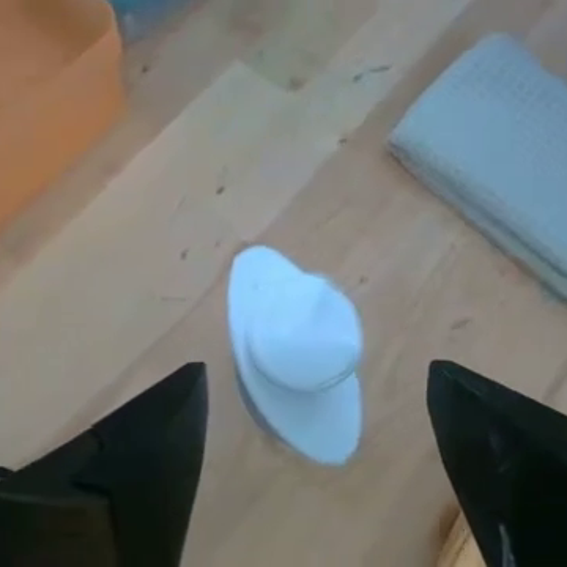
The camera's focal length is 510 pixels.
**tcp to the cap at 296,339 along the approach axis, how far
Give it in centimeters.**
0.9 centimeters

